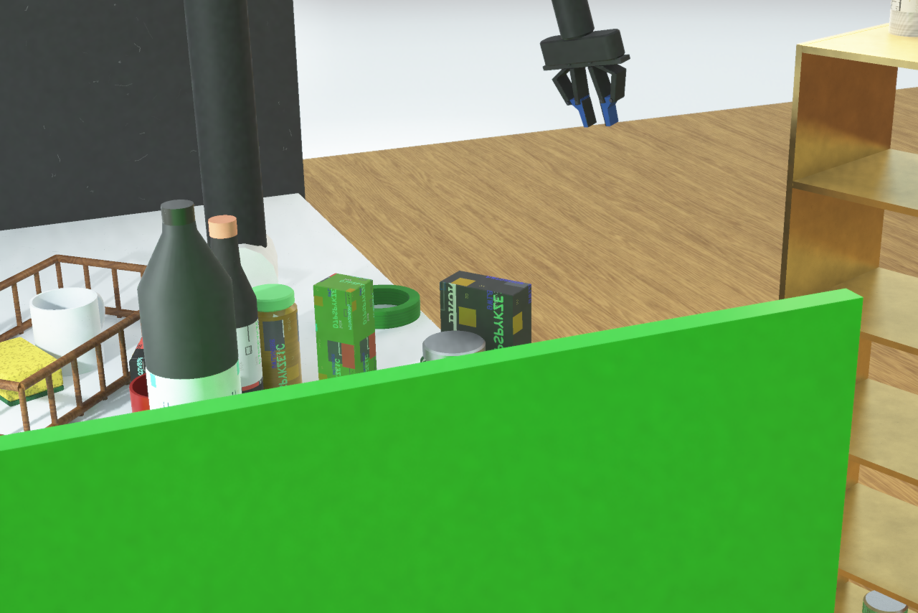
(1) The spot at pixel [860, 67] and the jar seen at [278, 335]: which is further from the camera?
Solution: the spot at pixel [860, 67]
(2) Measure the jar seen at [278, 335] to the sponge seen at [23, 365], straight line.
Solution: 0.31 m
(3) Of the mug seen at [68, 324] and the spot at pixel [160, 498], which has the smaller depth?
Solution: the spot at pixel [160, 498]
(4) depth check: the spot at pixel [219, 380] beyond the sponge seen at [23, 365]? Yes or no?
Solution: no
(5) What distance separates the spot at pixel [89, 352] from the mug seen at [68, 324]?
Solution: 0.05 m
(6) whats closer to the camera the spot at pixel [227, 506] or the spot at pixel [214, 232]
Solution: the spot at pixel [227, 506]
